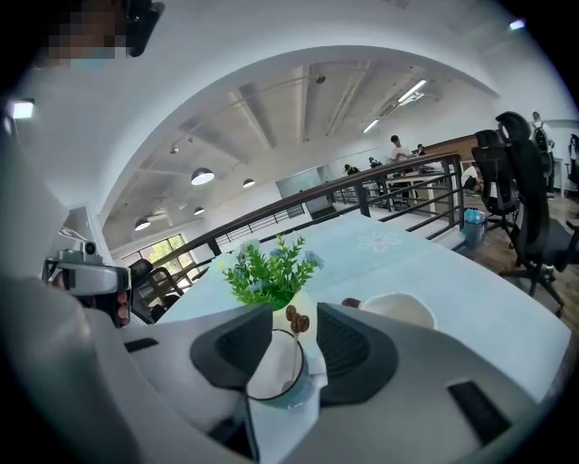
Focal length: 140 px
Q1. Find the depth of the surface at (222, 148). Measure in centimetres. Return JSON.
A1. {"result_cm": 374.5}

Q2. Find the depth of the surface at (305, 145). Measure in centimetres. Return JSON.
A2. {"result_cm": 528.8}

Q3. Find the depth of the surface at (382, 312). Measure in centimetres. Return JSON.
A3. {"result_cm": 14.2}

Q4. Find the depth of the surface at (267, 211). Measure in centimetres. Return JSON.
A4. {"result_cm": 101.4}

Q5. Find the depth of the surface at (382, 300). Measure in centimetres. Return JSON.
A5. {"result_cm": 15.5}

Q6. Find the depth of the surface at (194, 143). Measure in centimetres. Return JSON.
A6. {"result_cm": 285.5}

